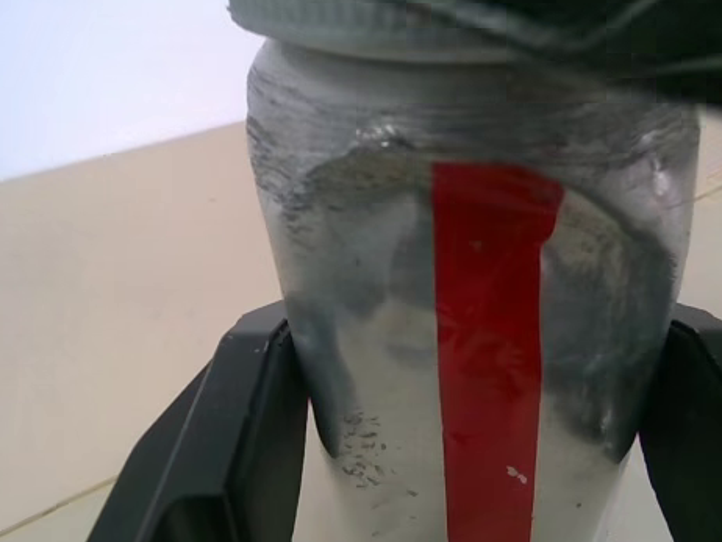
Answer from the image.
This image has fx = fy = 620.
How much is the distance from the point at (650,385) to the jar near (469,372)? Around 1.1 inches, point to point.
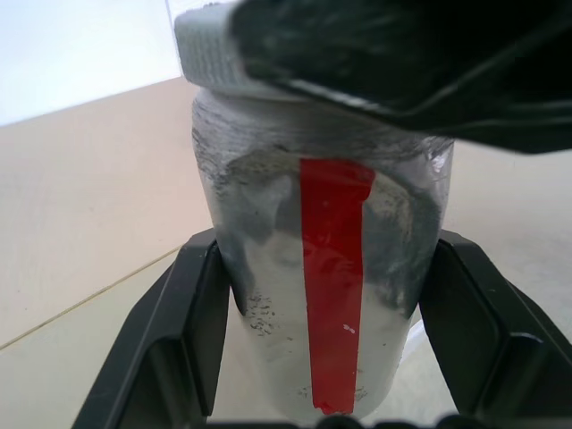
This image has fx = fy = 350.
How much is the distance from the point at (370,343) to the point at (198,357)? Around 1.6 inches, point to point.
